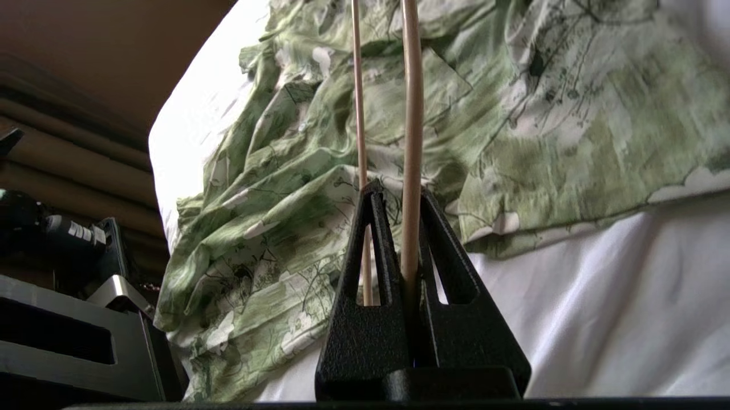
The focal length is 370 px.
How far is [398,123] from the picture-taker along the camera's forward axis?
0.352m

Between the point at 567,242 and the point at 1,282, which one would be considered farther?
the point at 1,282

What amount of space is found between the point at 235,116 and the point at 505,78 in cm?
44.6

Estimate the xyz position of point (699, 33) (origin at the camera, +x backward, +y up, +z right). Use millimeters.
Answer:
(-233, 112, 214)

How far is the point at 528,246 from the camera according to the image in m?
0.248

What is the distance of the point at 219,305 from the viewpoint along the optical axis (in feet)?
1.425

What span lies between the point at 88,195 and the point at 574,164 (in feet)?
5.145

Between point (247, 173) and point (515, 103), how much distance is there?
12.13 inches

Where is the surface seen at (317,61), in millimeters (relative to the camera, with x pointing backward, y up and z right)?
(-479, 191, -64)

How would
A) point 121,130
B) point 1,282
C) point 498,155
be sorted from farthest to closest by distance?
point 121,130 > point 1,282 > point 498,155

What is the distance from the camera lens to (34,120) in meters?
1.199

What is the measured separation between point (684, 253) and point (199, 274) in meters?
0.440

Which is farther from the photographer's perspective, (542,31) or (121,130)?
(121,130)

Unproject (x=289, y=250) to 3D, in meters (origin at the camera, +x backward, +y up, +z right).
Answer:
(-0.390, -0.047, -0.082)

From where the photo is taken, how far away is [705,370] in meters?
0.179

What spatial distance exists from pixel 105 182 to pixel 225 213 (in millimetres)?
1238

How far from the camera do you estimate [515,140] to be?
27.8 cm

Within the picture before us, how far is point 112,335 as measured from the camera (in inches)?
18.83

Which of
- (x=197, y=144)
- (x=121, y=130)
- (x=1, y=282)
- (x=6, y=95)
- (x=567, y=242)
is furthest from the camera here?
(x=121, y=130)

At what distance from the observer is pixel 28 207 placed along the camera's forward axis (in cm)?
61.8

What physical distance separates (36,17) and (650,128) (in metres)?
1.686

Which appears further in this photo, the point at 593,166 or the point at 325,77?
the point at 325,77

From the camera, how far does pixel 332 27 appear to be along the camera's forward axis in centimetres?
51.3
